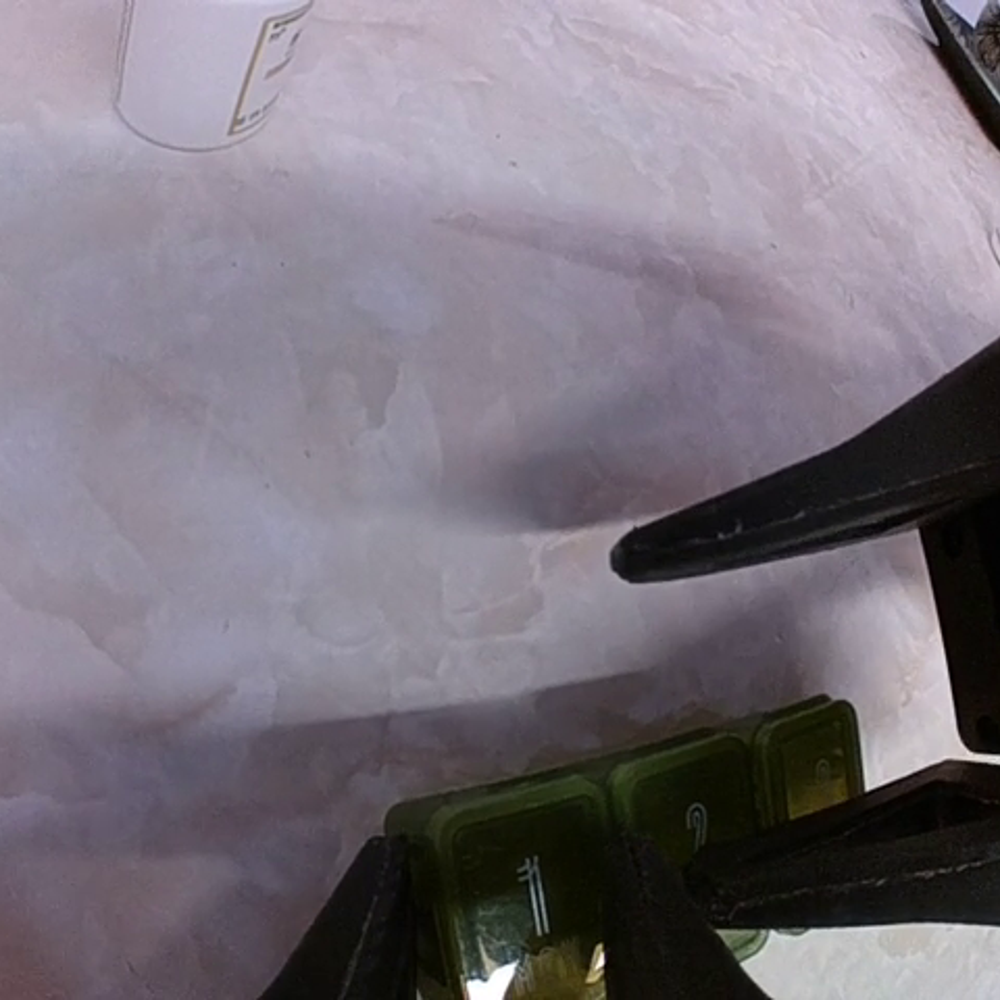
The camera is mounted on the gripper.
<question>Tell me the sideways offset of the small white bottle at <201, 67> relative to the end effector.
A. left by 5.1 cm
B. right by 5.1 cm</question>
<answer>A.</answer>
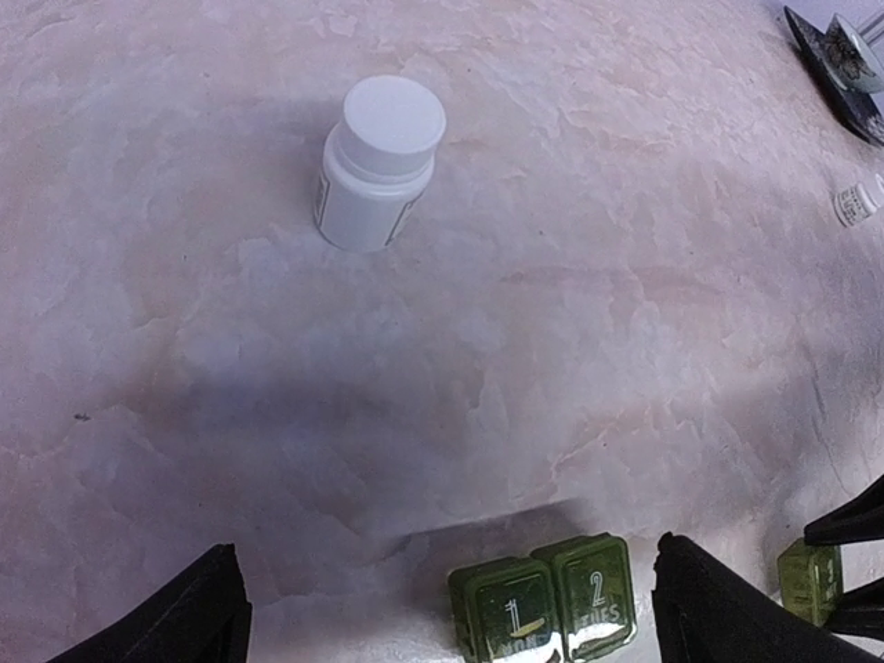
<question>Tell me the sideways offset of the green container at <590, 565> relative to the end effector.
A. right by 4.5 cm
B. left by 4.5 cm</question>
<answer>A.</answer>
